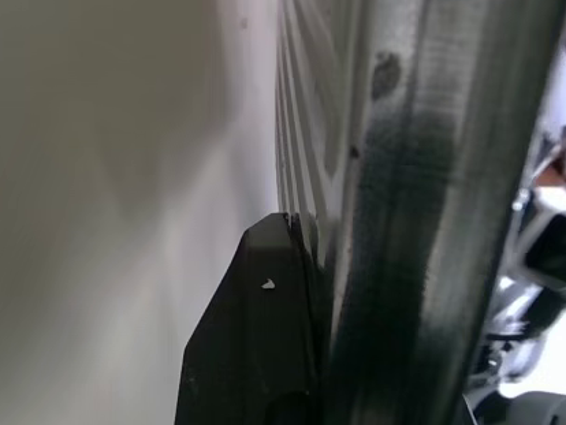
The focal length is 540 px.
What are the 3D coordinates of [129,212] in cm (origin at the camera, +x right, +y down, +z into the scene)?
(-4.4, 0.0, 15.3)

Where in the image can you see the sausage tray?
[421,133]

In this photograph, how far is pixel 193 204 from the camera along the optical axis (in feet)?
0.67

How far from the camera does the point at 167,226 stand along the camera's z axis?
0.18 m

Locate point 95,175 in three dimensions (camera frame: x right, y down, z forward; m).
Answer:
(-0.048, -0.009, 0.134)

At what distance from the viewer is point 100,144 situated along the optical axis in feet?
0.45

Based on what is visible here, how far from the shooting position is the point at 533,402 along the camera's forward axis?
40.5 centimetres

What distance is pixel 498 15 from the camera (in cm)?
4.2

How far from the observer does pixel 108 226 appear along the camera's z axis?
142 mm

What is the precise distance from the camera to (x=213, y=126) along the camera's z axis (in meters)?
0.23

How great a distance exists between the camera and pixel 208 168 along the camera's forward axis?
22.0cm
